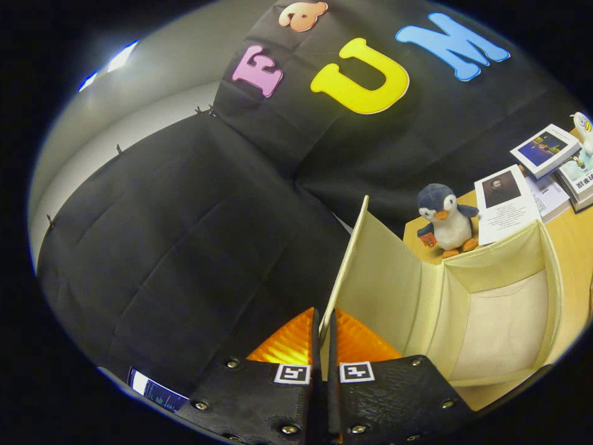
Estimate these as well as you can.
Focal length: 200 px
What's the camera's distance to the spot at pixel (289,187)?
~96.3 centimetres
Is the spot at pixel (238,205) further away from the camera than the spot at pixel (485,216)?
yes
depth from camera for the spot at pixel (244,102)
~81.3 centimetres
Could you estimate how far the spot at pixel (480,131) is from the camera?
~39.5 centimetres
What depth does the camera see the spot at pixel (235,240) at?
~73.9 centimetres
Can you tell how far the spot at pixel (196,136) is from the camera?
~81.6 centimetres
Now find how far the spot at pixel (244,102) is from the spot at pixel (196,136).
~29.5 centimetres
